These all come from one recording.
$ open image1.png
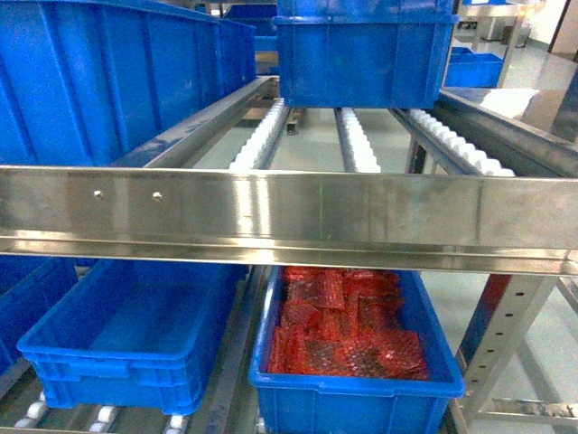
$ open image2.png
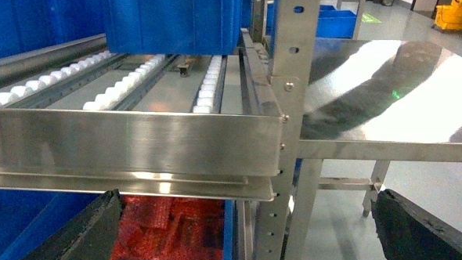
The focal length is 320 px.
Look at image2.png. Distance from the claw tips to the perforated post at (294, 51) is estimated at 0.339m.
